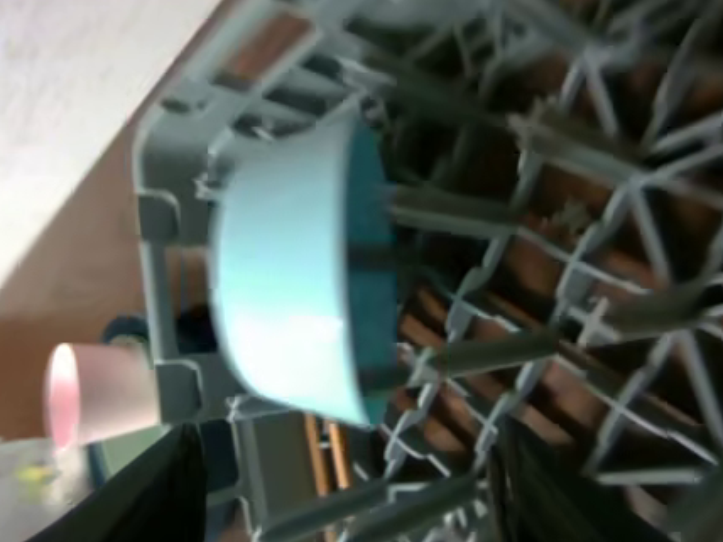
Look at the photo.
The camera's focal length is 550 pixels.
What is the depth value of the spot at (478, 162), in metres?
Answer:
0.26
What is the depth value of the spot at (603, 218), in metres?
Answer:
0.21
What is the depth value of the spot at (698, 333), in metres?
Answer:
0.18
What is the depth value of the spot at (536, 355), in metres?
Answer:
0.21
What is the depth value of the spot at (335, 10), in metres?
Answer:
0.23
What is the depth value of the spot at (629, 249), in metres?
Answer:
0.21
